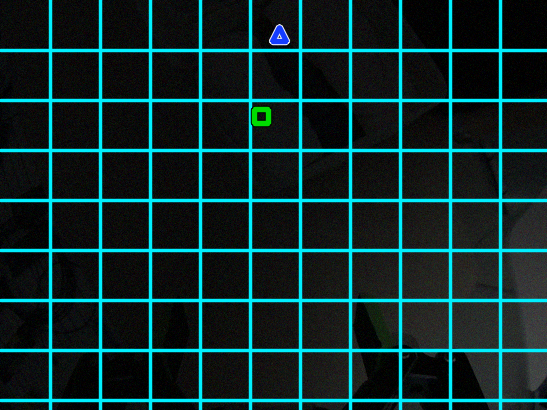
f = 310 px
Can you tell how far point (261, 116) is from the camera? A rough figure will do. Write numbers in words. thirty-six centimetres
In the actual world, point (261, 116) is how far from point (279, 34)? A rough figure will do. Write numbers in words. thirteen centimetres
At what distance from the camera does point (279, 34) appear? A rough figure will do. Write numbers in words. thirty-seven centimetres
